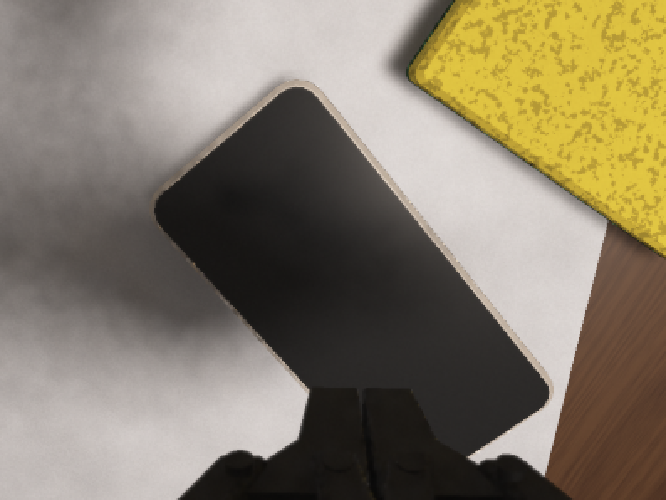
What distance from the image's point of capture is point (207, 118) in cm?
19.4

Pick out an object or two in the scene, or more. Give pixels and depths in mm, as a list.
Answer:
- sponge (604, 69): 169 mm
- phone (344, 270): 201 mm

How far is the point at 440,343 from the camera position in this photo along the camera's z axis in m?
0.209

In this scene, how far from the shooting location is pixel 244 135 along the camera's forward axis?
0.188 meters

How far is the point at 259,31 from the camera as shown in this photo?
0.187m

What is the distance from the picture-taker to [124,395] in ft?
0.730

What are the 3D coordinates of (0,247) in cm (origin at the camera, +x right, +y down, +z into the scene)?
(-11.2, -0.1, 20.5)

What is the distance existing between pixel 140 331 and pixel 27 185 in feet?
0.202

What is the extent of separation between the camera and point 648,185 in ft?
0.585

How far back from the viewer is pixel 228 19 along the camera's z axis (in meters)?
0.185

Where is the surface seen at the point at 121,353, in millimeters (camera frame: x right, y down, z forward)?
(-75, 36, 218)

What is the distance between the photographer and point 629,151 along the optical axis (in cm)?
17.5

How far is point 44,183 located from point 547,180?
16.3cm
